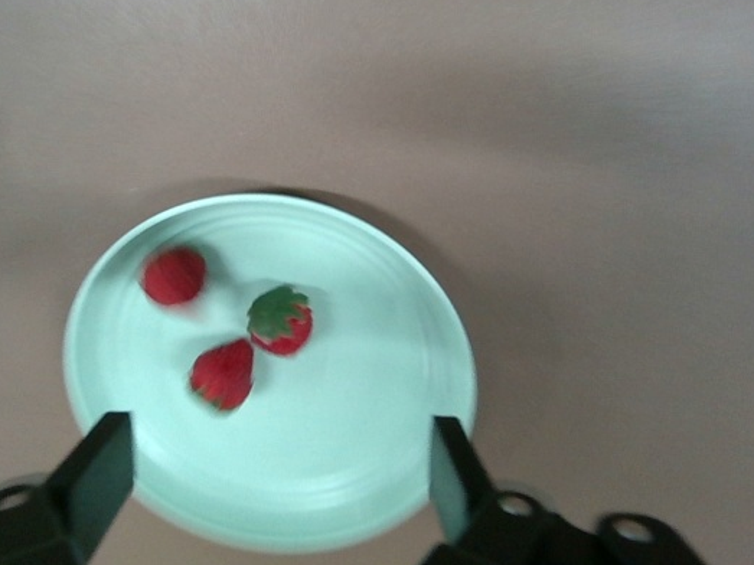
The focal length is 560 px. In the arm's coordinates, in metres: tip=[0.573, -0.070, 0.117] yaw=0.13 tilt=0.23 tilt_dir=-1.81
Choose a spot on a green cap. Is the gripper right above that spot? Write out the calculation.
Green cap: pixel (281, 320)
Where the gripper would land: (315, 299)
Error right in the image: about -0.013 m
Error up in the image: about -0.002 m
Image right, in the arm's axes = (cos(yaw), sin(yaw)) = (cos(0.13), sin(0.13)) = (0.992, 0.130)
Image up, in the arm's axes = (-sin(yaw), cos(yaw)) = (-0.130, 0.992)
Move = error right * image right + error up * image up = -0.013 * (0.992, 0.130) + (-0.002) * (-0.130, 0.992) = (-0.013, -0.004) m
New position = tip + move = (0.573, -0.070) + (-0.013, -0.004) = (0.560, -0.074) m
Distance to move = sqrt((-0.013)^2 + (-0.004)^2) = 0.014 m
Lined up (within 0.02 m)? 0.014 < 0.02, so yes
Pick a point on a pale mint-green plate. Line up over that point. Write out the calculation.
Pale mint-green plate: pixel (378, 267)
Where the gripper would land: (315, 299)
Error right in the image: about 0.031 m
Error up in the image: about 0.018 m
Image right, in the arm's axes = (cos(yaw), sin(yaw)) = (cos(0.13), sin(0.13)) = (0.992, 0.130)
Image up, in the arm's axes = (-sin(yaw), cos(yaw)) = (-0.130, 0.992)
Move = error right * image right + error up * image up = 0.031 * (0.992, 0.130) + 0.018 * (-0.130, 0.992) = (0.028, 0.022) m
New position = tip + move = (0.573, -0.070) + (0.028, 0.022) = (0.601, -0.048) m
Distance to move = sqrt(0.028^2 + 0.022^2) = 0.036 m
Lined up before moving (within 0.02 m)? 0.036 >= 0.02, so no
